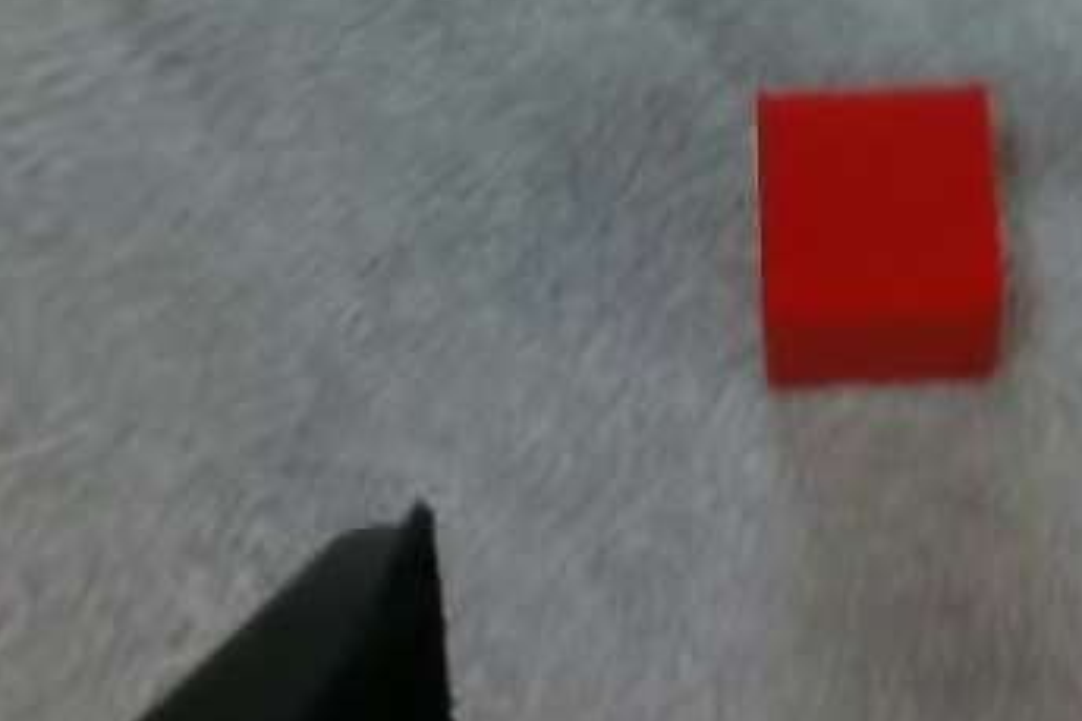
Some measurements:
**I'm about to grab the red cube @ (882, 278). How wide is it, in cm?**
3.8 centimeters, roughly.

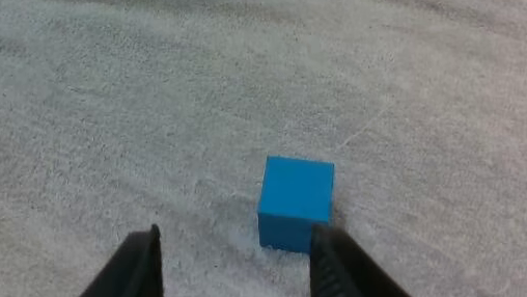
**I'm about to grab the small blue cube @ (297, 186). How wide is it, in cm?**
4.0 centimeters, roughly.

